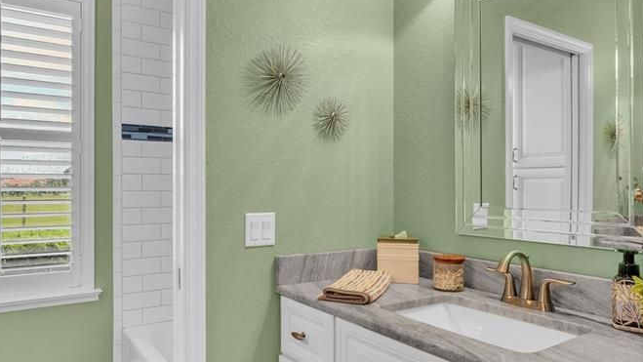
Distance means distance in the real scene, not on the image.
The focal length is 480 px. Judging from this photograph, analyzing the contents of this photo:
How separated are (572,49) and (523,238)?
0.59 metres

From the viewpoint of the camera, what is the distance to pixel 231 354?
1629mm

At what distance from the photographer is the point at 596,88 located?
1389 mm

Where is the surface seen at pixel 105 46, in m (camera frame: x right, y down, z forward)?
(-1.30, -0.81, 2.81)

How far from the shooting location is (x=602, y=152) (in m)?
1.38

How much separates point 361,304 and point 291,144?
0.65 metres

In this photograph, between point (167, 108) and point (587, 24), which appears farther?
point (167, 108)

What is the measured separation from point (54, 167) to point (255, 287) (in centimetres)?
165

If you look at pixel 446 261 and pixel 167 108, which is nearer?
pixel 446 261

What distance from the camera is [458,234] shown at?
1763 mm

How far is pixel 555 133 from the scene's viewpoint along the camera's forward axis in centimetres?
149

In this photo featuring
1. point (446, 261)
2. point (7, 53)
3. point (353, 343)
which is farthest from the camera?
point (7, 53)

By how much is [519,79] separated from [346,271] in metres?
0.91

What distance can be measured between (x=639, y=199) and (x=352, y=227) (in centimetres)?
94

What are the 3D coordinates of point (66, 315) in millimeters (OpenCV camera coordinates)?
(-1487, 786, 2665)

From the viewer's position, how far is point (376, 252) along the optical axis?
1.96 meters

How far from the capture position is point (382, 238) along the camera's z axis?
183cm

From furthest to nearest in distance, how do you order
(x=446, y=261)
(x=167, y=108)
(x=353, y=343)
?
1. (x=167, y=108)
2. (x=446, y=261)
3. (x=353, y=343)

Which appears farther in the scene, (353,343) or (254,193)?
(254,193)

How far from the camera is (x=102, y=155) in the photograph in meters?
2.79

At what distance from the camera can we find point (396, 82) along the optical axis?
79.1 inches

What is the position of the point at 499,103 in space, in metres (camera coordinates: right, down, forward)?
(0.59, -0.26, 1.65)

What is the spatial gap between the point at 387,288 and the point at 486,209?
1.42ft
